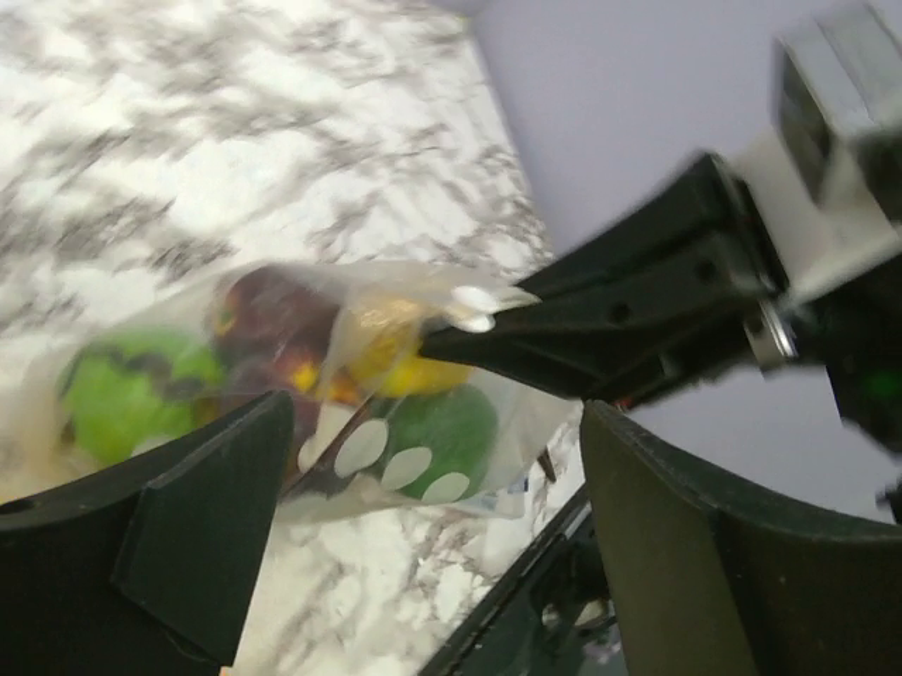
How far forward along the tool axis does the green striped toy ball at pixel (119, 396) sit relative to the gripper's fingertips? 2.0 in
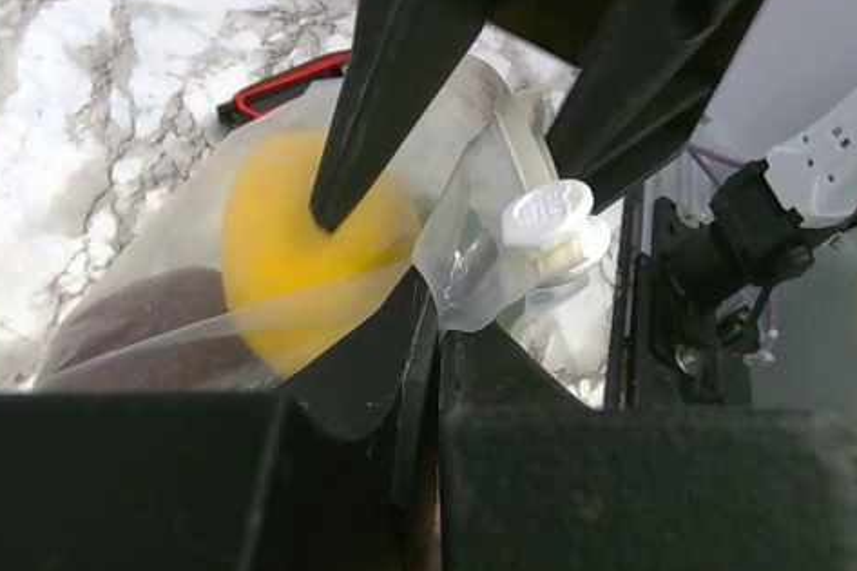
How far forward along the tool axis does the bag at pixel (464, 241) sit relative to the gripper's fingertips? 0.3 in
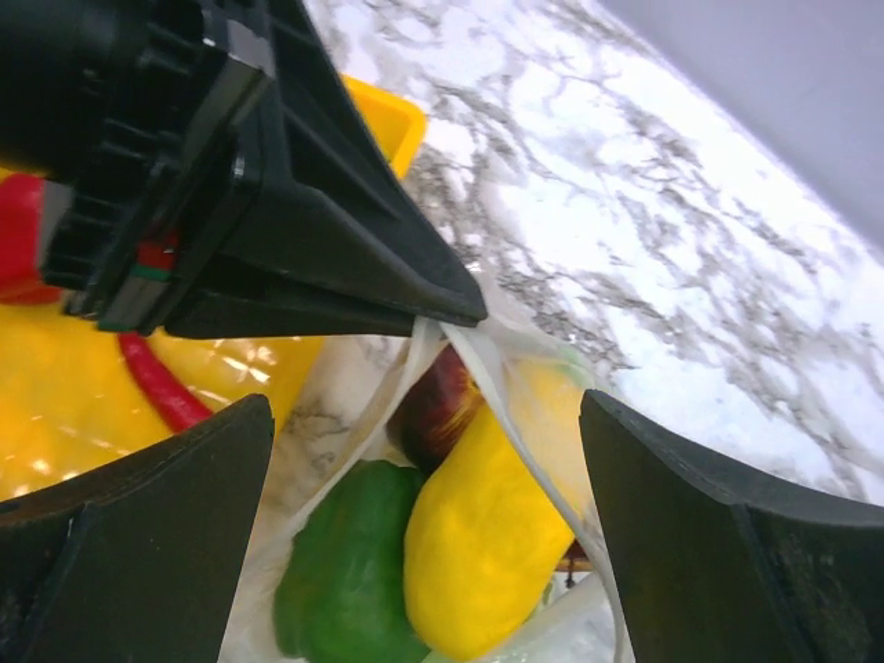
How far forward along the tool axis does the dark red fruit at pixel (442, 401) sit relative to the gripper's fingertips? 2.2 in
